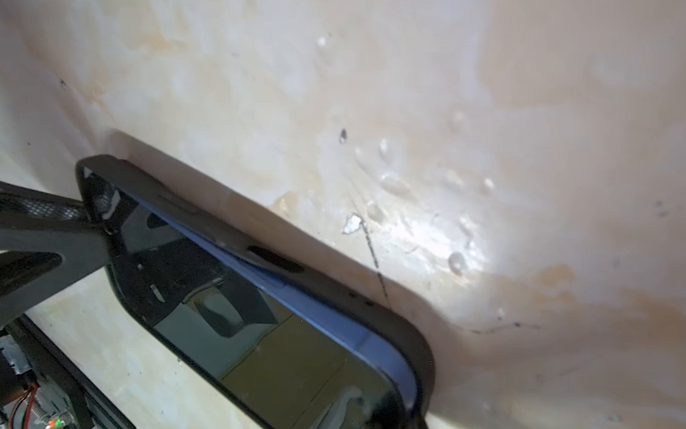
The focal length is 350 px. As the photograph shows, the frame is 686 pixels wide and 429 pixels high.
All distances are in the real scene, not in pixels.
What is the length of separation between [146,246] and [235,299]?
0.046 meters

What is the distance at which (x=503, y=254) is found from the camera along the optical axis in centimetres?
7.0

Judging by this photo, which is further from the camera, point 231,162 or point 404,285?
point 231,162

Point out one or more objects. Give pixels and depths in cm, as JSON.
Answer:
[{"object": "phone", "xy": [284, 360], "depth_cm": 11.3}]

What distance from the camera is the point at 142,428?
10.53 inches

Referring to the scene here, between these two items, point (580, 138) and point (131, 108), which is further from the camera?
point (131, 108)

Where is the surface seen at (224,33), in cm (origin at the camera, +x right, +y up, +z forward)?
(-3.0, 4.4, 9.9)

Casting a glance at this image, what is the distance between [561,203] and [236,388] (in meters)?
0.126

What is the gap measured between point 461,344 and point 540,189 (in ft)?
0.135

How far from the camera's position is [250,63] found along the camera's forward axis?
97mm

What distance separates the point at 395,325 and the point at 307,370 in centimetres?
3.4

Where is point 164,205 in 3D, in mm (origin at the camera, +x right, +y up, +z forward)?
(-59, 2, 129)

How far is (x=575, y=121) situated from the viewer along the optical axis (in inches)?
2.20

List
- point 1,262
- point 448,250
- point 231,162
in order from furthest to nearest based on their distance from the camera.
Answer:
point 1,262
point 231,162
point 448,250

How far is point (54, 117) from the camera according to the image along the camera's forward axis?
0.584 feet

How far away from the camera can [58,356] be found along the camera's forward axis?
1.100ft

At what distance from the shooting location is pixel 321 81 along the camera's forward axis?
3.36 inches

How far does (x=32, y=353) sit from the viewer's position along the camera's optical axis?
1.118 feet
